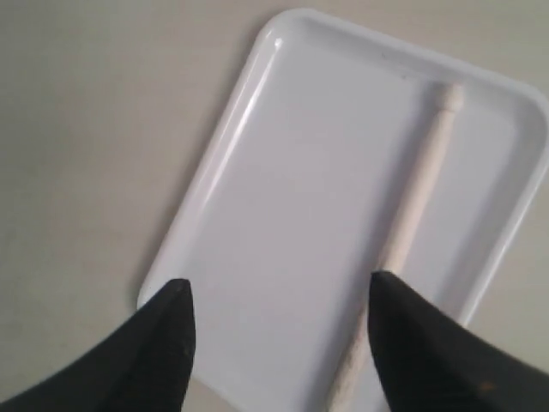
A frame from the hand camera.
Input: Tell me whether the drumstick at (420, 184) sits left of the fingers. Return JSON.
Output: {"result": false}
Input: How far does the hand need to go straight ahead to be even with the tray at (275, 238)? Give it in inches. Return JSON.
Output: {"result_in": 6.3}
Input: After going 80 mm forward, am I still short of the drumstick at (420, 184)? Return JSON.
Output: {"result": true}
